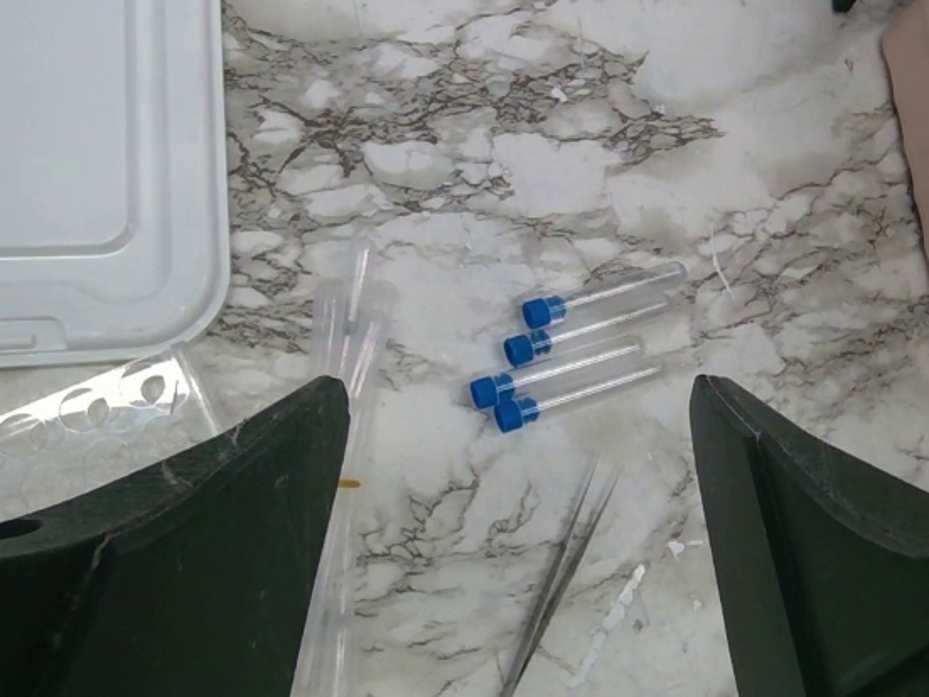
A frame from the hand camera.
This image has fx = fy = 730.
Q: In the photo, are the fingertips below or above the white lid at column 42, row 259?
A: In the photo, the fingertips are below the white lid at column 42, row 259.
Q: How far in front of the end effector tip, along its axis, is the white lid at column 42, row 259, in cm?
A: It's 10.0 cm.
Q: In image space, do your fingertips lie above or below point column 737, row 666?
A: In the photo, the fingertips are above point column 737, row 666.
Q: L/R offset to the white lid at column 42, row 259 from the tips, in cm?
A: From here, 17.9 cm left.
